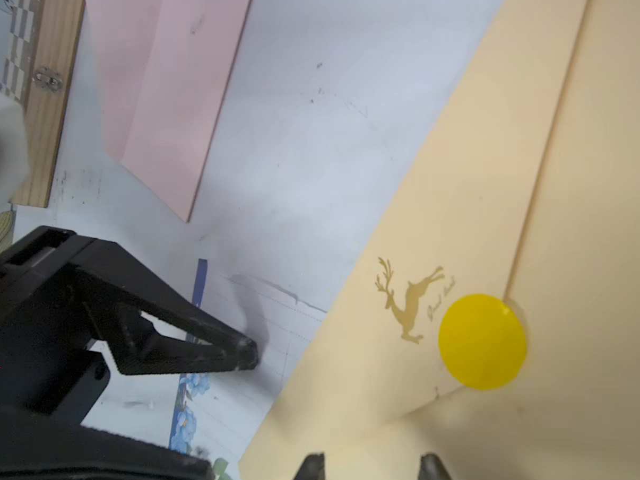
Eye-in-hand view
The lateral shift required before the jaws line up with the gold deer near (408, 306) is 1.2 cm right.
The lateral shift required before the jaws line up with the pink sheet near (169, 79) is 13.2 cm left.
The lateral shift required before the jaws line up with the round yellow sticker near (482, 340) is 3.3 cm right.
